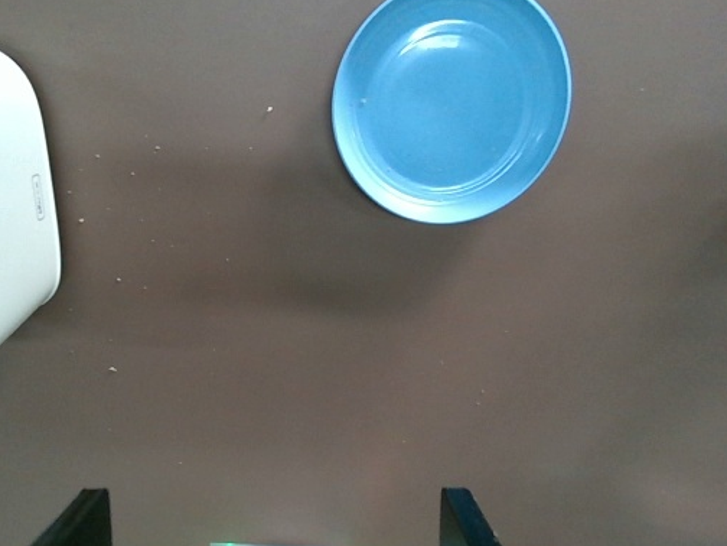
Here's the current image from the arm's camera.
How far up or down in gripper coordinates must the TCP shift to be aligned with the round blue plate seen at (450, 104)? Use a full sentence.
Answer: In gripper coordinates, the vertical correction needed to align with the round blue plate seen at (450, 104) is 19.1 cm up.
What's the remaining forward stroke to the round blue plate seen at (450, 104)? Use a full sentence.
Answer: The along-axis distance from the fingertips to the round blue plate works out to 33.1 cm.
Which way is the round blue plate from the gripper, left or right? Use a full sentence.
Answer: To bring the tool in line with the round blue plate, nudge it right.
